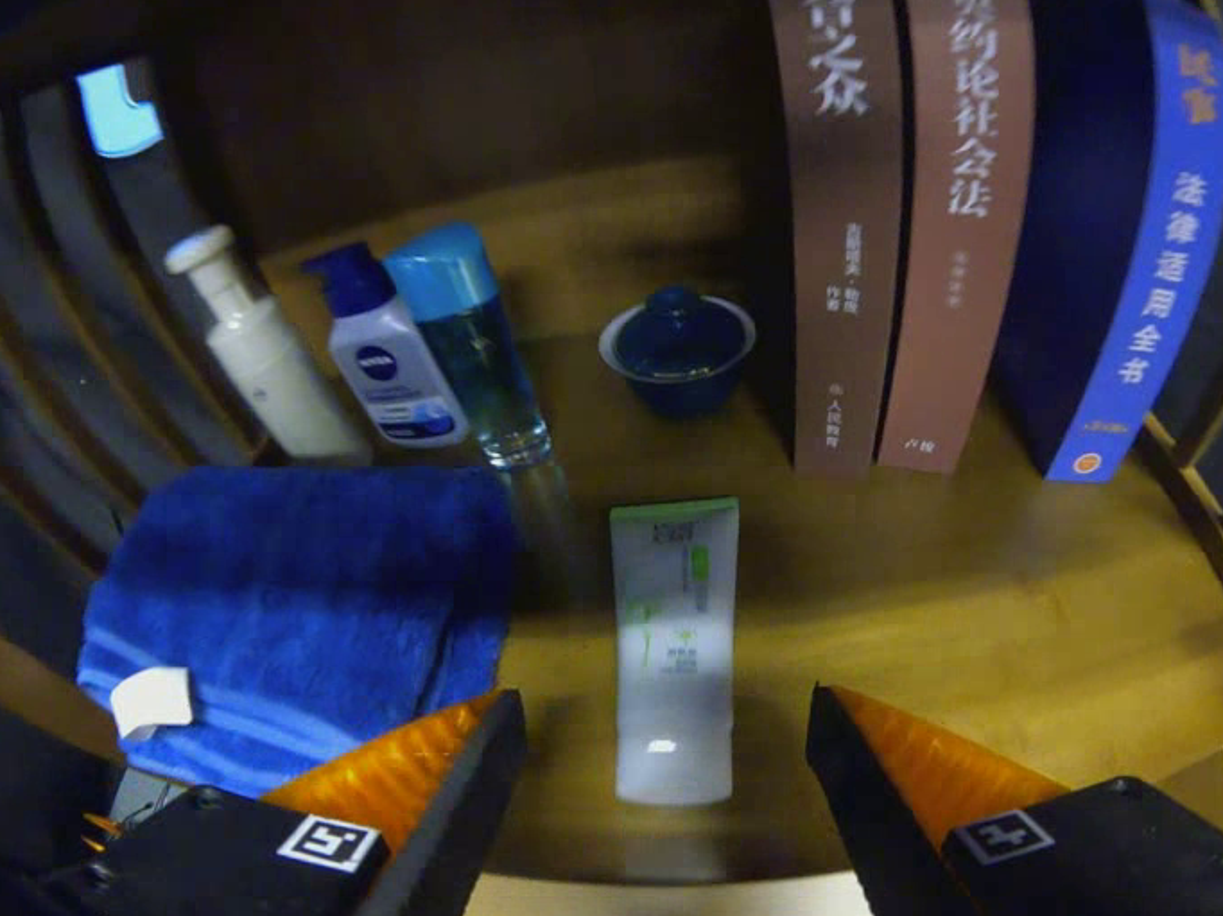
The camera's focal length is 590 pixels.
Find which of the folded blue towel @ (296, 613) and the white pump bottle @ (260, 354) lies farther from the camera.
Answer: The white pump bottle.
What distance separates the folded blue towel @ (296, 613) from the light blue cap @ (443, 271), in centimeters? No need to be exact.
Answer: 15 centimeters.
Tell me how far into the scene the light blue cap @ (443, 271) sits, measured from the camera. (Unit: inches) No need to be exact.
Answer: 8 inches.
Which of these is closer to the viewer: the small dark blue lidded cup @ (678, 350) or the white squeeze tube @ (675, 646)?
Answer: The white squeeze tube.
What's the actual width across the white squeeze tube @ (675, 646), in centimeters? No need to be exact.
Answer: 4 centimeters.
